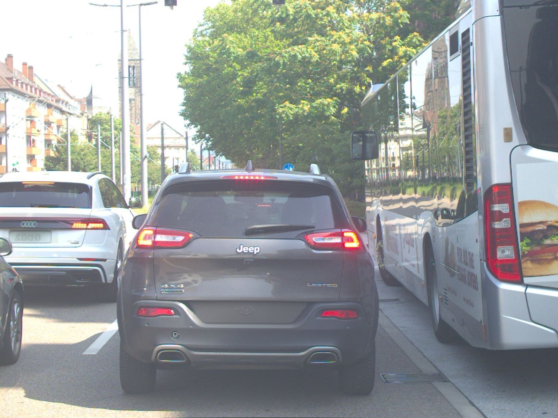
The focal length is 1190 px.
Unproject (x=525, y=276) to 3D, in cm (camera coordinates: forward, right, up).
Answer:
(811, 166, -46)

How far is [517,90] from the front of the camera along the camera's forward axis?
7.99m

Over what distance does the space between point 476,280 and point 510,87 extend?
4.40 ft

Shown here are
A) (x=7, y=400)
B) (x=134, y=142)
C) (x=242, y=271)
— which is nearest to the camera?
(x=242, y=271)

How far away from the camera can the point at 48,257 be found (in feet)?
46.4

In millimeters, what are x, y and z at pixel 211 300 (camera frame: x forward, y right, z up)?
(7837, -446, -596)

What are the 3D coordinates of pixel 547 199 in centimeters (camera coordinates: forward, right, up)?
(806, 180, 6)

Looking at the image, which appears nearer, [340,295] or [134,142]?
[340,295]

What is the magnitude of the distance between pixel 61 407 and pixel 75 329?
14.3 feet

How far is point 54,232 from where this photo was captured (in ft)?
46.4

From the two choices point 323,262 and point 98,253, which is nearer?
point 323,262

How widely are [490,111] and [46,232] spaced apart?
7.33m

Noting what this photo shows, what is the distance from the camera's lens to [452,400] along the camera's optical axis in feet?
28.5

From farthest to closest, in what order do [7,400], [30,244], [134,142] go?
[134,142], [30,244], [7,400]

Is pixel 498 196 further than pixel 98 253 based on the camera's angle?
No

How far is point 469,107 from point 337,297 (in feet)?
5.81

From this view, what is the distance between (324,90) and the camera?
6646 cm

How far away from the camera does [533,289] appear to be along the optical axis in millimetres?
8085

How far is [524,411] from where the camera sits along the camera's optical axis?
26.6ft

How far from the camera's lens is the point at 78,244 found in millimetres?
14223

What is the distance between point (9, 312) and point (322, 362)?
9.44ft

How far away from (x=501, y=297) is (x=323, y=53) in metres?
56.2

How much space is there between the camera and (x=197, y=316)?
7.87m
